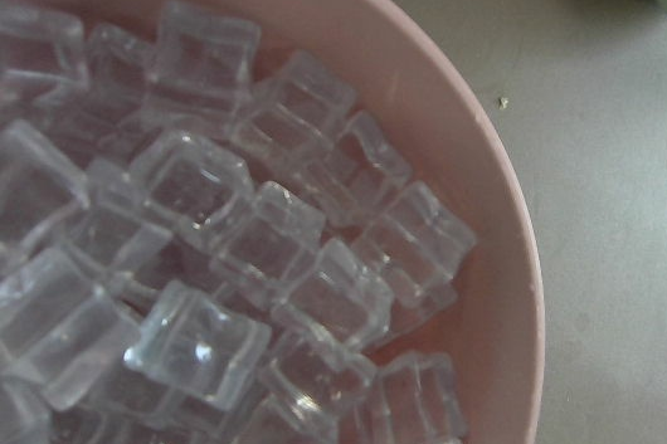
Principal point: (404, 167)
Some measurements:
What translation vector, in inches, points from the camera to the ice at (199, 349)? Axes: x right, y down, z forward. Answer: (-1.9, 1.7, 5.5)
